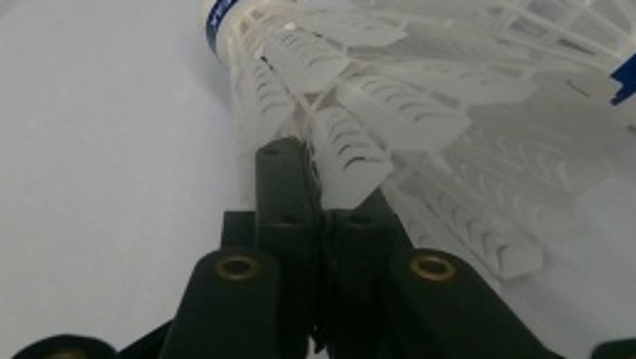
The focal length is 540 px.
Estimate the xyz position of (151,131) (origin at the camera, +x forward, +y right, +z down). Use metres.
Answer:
(0.154, -0.050, -0.014)

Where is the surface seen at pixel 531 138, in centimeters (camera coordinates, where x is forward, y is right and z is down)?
(11.0, 4.2, -0.8)

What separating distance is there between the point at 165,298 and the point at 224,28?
7.1 centimetres

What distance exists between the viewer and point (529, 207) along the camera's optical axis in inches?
4.22

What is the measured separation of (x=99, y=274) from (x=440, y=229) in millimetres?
90

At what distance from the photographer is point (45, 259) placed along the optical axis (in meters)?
0.144

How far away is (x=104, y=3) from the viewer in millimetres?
178

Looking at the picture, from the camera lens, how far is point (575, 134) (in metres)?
0.111

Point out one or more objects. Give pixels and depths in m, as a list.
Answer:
- shuttlecock [320,111]: 0.101 m

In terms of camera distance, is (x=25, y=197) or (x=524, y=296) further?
(x=25, y=197)

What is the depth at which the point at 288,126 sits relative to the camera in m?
0.110

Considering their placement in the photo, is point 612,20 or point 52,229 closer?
point 612,20

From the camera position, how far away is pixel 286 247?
0.260 ft

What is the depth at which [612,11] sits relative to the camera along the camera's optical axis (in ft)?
0.365

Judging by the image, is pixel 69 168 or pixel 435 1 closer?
pixel 435 1

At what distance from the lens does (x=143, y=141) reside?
0.504ft

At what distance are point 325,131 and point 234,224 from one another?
0.024 m

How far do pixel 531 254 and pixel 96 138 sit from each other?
122mm
